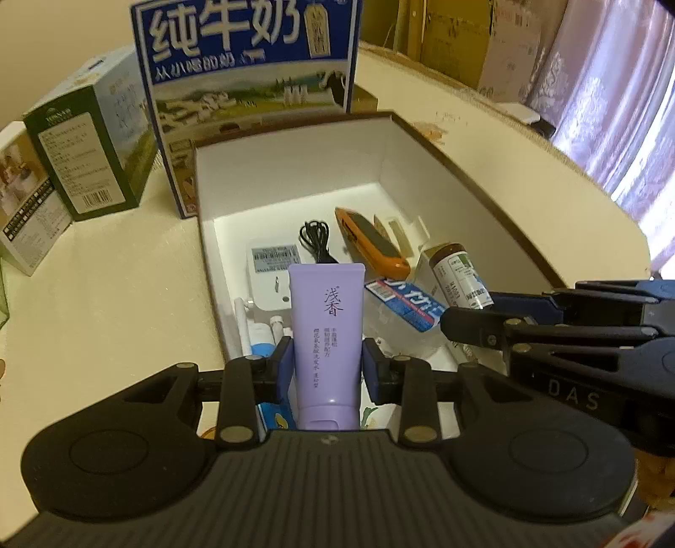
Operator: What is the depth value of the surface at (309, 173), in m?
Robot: 0.382
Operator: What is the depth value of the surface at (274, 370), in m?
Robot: 0.110
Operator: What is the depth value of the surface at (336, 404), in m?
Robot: 0.131
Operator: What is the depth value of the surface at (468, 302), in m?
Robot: 0.153
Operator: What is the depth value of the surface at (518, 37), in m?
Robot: 0.692
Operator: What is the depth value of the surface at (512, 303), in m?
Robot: 0.152
